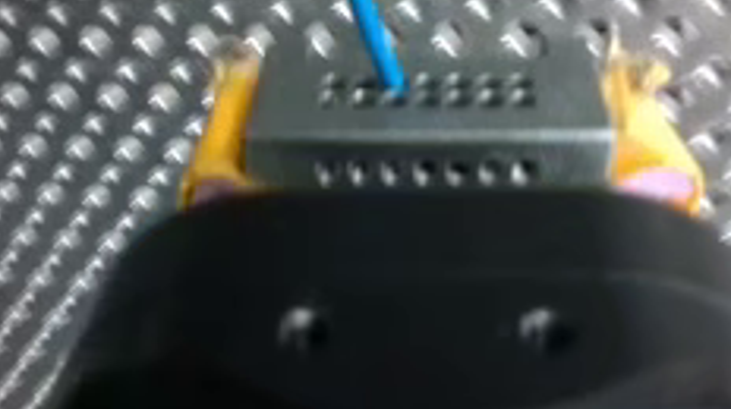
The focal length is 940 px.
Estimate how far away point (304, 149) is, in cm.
12.1
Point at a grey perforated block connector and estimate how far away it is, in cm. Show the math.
Pixel: (496, 121)
Endpoints: (252, 117), (605, 111)
Span in the image = sqrt((605 - 252)^2 + (117 - 111)^2) = 353 px
Actual span ≈ 4.6 cm
Depth = focal length * actual span / span in the image = 940 * 4.6 / 353 = 12.2 cm
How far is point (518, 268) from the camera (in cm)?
8.2
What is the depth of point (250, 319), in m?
0.078
